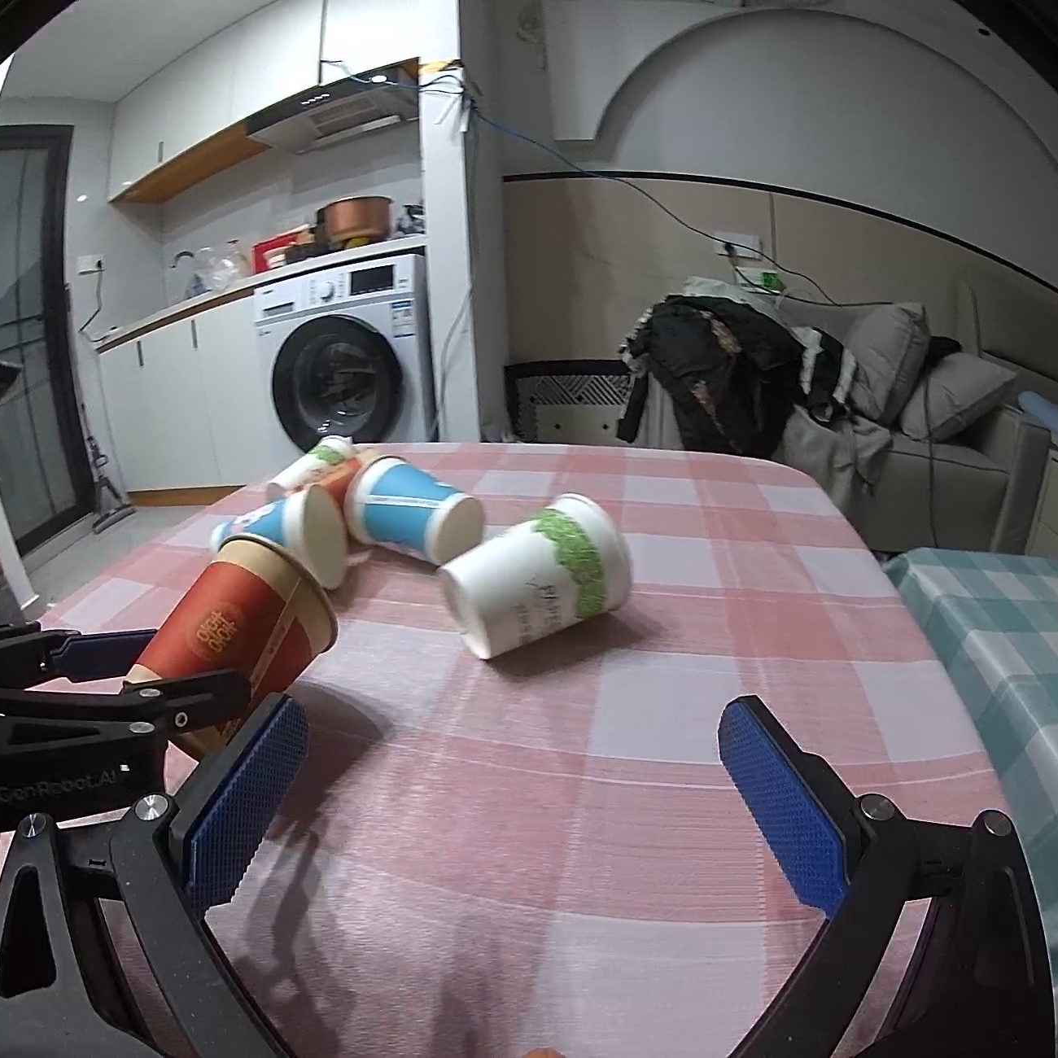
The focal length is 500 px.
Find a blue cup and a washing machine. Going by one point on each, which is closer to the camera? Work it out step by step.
Blue cup: at (398, 509), depth ≈ 33.5 cm
Washing machine: at (379, 383), depth ≈ 141.2 cm
Compare the depths: 33.5 < 141.2
Closer to the camera: blue cup
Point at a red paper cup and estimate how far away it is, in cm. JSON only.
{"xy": [257, 615], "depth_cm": 17.4}
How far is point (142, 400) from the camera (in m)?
1.72
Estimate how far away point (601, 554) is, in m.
0.25
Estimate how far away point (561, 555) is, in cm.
24.6
